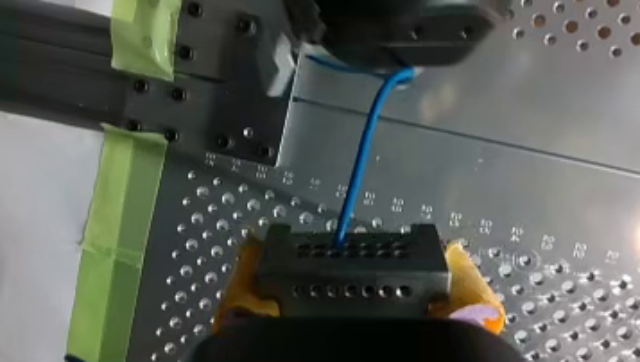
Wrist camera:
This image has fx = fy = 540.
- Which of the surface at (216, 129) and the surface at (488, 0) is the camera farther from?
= surface at (216, 129)
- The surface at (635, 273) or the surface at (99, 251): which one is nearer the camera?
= surface at (635, 273)
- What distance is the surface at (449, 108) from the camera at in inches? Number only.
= 14.0
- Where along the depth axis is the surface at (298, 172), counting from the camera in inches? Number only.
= 15.0
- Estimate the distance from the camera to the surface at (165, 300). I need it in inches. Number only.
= 16.0
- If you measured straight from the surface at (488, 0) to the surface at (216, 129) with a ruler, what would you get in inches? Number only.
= 10.5
